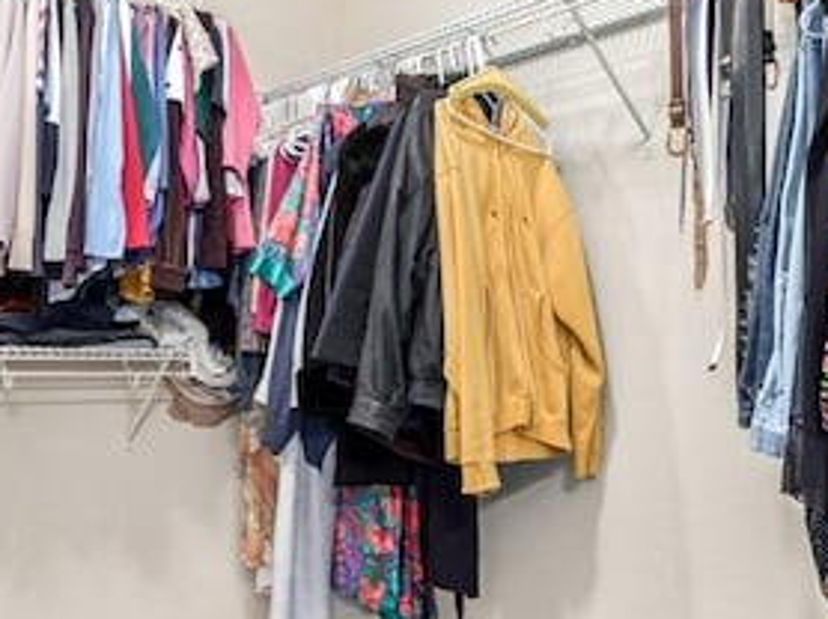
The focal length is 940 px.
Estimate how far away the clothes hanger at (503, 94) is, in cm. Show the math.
Opposite edges: (448, 87), (549, 121)
Physical size ≈ 22.6 cm
Size in the image = √((549 − 448)² + (121 − 87)²) = 107 px
Depth = focal length × physical size ÷ size in the image = 940 × 22.6 ÷ 107 = 198.5 cm
